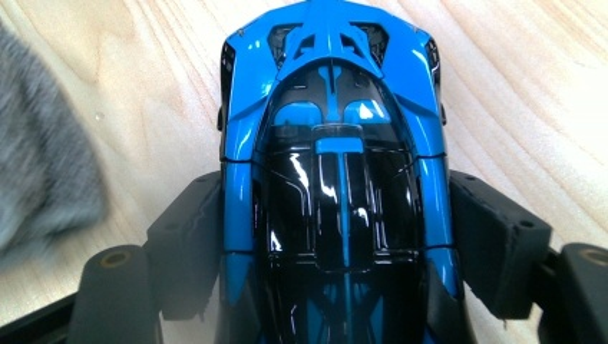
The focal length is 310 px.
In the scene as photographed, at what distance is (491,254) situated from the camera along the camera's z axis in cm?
6.7

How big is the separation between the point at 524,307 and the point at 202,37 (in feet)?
0.44

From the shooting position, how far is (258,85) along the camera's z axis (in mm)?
84

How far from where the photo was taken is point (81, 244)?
0.349 feet

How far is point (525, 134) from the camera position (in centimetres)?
11.3

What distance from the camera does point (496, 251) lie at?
0.07 meters

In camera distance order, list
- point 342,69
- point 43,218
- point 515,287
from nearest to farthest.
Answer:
point 515,287, point 342,69, point 43,218

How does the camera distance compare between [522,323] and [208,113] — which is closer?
[522,323]

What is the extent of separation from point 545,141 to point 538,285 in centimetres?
7.4

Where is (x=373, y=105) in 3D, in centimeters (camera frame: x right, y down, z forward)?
(1.9, -1.8, 8.2)

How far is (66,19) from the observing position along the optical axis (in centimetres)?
12.8

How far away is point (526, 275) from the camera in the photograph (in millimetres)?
63

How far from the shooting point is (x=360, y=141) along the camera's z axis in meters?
0.08

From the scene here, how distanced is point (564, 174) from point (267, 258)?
10.9 centimetres

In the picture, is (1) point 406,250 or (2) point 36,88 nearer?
(1) point 406,250

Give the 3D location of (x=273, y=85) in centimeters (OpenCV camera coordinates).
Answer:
(-0.8, -2.3, 8.3)

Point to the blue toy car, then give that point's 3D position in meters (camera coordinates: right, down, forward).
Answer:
(333,165), at (0.007, -0.001, 0.076)
